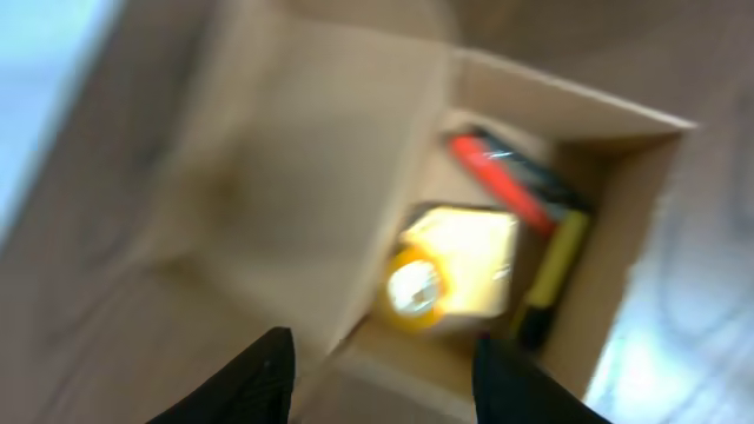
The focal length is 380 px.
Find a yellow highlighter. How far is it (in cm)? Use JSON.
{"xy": [533, 319], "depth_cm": 28.0}
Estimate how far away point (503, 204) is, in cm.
30.3
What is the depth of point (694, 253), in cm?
28.6
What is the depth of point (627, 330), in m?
0.291
